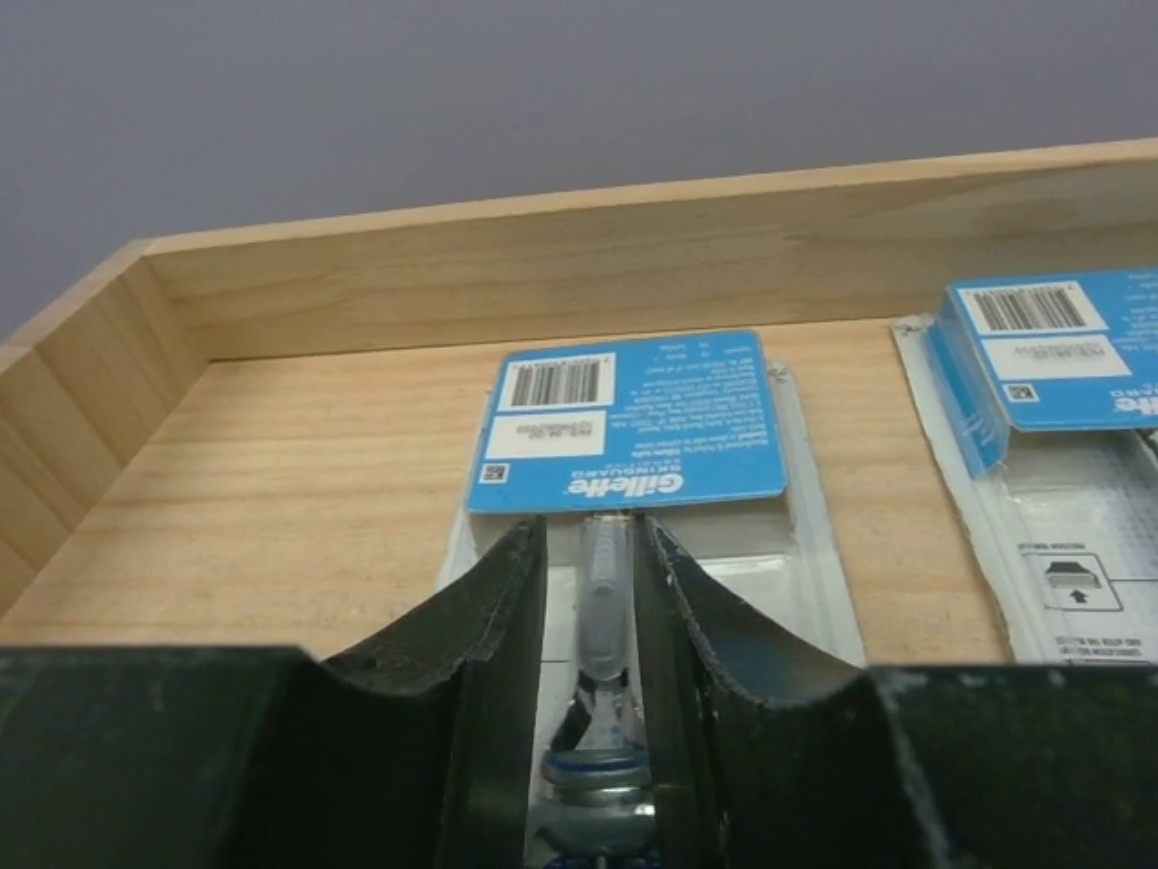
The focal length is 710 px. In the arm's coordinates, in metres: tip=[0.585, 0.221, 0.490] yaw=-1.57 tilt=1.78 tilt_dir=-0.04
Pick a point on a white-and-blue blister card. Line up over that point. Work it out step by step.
White-and-blue blister card: at (634, 426)
Where the gripper would land: (598, 580)
Error right in the image ≈ 0.011 m
Error up in the image ≈ 0.048 m
Image right, in the arm's axes = (cos(yaw), sin(yaw)) = (cos(-1.57), sin(-1.57)) = (0.001, -1.000)
Image up, in the arm's axes = (-sin(yaw), cos(yaw)) = (1.000, 0.001)
Move = error right * image right + error up * image up = 0.011 * (0.001, -1.000) + 0.048 * (1.000, 0.001) = (0.048, -0.011) m
New position = tip + move = (0.585, 0.221) + (0.048, -0.011) = (0.633, 0.210) m
Length of the move = sqrt(0.048^2 + (-0.011)^2) = 0.049 m
Lined up already (within 0.02 m)? 0.049 >= 0.02, so no
